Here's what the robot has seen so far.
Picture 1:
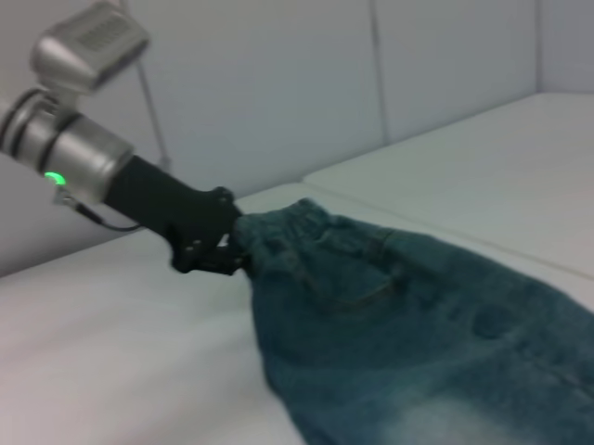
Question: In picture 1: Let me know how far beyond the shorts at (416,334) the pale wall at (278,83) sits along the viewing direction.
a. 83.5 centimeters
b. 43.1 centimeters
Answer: b

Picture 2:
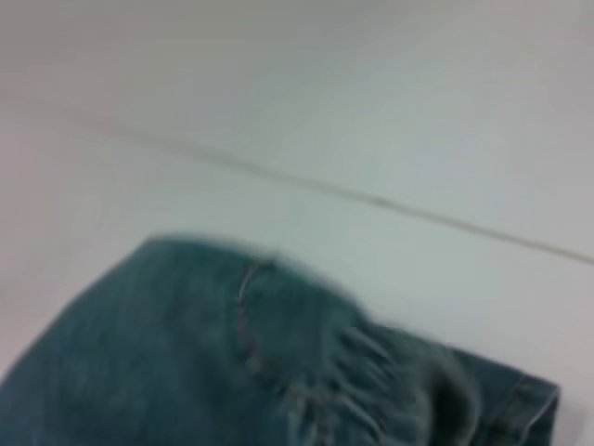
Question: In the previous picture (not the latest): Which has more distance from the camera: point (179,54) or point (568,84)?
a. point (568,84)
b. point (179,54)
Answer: a

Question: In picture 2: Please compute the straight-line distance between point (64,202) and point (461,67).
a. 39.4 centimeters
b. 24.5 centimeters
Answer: a

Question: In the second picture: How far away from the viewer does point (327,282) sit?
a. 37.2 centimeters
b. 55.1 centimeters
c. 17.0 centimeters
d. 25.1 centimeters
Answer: a

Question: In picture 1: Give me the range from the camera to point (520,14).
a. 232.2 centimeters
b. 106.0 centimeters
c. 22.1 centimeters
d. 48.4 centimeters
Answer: b

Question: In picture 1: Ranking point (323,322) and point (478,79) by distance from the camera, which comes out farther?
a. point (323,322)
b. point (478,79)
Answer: b

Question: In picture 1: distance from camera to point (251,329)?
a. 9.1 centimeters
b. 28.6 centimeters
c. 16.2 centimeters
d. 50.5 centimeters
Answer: d

